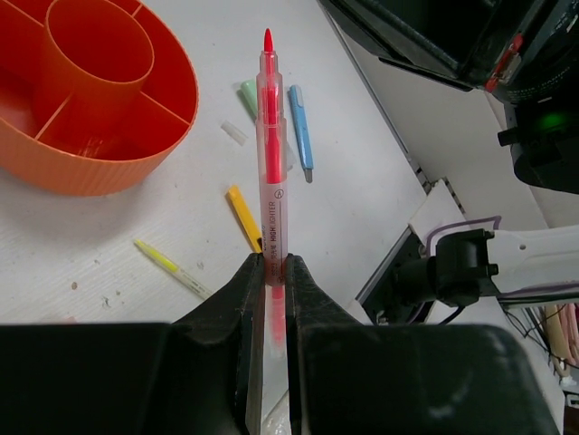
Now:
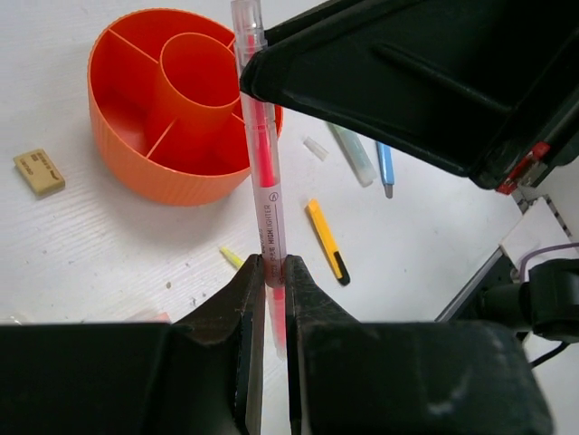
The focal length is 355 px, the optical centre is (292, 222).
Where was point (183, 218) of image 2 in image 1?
[87, 210]
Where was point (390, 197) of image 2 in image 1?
[310, 181]
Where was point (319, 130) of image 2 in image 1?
[238, 114]
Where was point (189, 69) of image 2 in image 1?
[85, 37]
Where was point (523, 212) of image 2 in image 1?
[427, 193]
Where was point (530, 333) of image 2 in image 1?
[435, 301]
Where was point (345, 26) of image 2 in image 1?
moved
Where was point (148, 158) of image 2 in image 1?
[38, 140]
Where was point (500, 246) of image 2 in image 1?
[409, 224]
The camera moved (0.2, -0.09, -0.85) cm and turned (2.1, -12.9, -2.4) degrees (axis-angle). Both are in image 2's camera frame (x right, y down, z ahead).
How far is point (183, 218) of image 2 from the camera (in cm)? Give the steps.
Same point in image 1: (87, 210)
Lens distortion: small
Corrected for the turn = (87, 210) rotated by (-2.1, 12.9, 2.4) degrees = (183, 217)
Parallax in y = 217 − 218 = -1 px, too small to triangulate
Depth ≈ 33.6 cm
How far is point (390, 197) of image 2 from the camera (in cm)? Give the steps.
Same point in image 1: (310, 181)
Lens distortion: small
Corrected for the turn = (310, 181) rotated by (-2.1, 12.9, 2.4) degrees = (394, 195)
Parallax in x = 394 − 390 = 4 px, too small to triangulate
Depth ≈ 47.5 cm
